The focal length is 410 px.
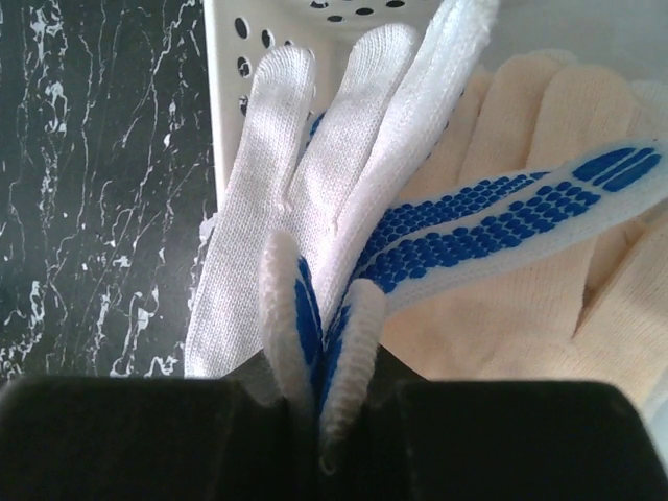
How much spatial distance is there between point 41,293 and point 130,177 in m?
0.187

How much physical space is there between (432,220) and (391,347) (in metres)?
0.075

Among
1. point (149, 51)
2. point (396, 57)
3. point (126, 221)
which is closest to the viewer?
point (396, 57)

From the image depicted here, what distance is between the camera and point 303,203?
0.501 feet

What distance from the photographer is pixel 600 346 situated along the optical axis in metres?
0.152

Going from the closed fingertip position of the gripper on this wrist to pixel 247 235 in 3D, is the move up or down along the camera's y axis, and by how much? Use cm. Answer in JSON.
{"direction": "up", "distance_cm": 2.7}

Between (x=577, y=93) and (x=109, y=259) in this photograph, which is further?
(x=109, y=259)

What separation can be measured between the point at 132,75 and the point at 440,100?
26.1cm

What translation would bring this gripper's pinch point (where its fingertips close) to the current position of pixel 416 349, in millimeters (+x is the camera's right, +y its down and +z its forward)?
(40, 23, 36)

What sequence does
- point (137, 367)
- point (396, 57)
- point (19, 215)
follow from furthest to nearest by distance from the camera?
point (19, 215) > point (137, 367) > point (396, 57)

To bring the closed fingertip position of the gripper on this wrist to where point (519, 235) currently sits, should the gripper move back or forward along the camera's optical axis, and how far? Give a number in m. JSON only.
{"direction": "back", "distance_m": 0.032}

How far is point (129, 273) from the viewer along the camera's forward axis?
1.073 feet

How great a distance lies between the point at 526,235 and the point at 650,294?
63 millimetres

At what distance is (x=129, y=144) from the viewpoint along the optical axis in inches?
11.90

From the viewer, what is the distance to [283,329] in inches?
2.90

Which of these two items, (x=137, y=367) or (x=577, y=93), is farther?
(x=137, y=367)

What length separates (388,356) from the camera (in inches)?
3.66

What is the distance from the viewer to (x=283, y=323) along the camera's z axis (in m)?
0.074

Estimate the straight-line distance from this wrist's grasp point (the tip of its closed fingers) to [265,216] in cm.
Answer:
4.4

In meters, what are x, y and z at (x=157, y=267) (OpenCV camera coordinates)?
(-0.135, 0.010, 0.310)

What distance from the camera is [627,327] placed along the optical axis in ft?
0.484

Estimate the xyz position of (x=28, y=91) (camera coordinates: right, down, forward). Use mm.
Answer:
(-266, -142, 352)

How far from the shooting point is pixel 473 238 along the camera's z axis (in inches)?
4.80

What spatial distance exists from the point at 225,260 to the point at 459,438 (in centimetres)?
14.6

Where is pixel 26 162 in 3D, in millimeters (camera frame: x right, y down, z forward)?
(-283, -85, 372)

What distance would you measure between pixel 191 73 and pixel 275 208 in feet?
0.529

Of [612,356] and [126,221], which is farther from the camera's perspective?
[126,221]
